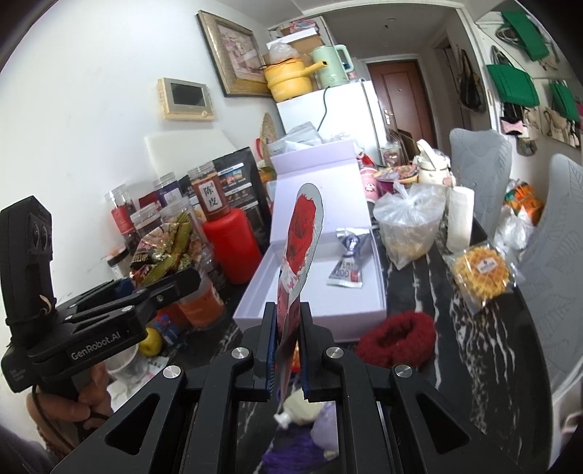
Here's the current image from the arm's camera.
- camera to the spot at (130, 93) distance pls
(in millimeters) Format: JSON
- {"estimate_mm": 388}
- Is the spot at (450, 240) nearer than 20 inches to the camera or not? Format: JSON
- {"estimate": true}
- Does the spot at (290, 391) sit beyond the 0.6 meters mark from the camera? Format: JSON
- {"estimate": false}
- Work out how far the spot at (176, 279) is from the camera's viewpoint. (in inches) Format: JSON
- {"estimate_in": 5.6}
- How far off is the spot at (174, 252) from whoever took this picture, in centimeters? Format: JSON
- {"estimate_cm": 16.2}
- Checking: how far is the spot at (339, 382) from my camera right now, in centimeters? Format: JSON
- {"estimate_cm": 6.4}
